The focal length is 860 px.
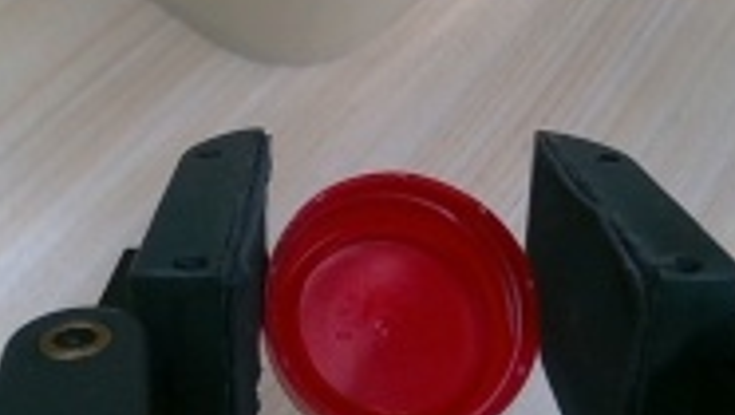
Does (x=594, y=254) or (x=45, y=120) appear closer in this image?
(x=594, y=254)

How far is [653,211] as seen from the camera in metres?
0.086

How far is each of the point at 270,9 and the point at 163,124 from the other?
0.032 metres

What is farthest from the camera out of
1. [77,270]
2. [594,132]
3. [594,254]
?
[594,132]

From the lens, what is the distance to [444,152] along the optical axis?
0.600 feet

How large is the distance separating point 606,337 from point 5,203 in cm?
11.7

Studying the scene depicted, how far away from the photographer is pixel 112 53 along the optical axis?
0.178 meters

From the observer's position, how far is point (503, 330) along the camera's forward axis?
0.326 feet

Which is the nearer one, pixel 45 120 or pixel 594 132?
pixel 45 120

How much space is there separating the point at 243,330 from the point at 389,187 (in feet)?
0.092

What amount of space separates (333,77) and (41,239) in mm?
70

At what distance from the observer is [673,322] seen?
0.251ft

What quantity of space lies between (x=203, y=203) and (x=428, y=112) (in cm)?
10.6

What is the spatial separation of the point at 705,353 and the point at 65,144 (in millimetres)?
128

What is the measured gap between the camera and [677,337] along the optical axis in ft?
0.253

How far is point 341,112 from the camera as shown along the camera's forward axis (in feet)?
0.599

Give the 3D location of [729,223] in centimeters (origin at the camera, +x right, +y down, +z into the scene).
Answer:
(7.8, 0.3, 18.9)

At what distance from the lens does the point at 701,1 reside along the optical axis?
222 millimetres

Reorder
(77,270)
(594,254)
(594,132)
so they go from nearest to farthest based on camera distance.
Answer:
1. (594,254)
2. (77,270)
3. (594,132)

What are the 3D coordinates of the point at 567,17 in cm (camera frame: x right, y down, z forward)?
(4.8, -4.6, 21.0)

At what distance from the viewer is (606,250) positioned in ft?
0.275

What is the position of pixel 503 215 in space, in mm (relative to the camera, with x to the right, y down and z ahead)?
(28, 1, 178)

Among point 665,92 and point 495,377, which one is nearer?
point 495,377
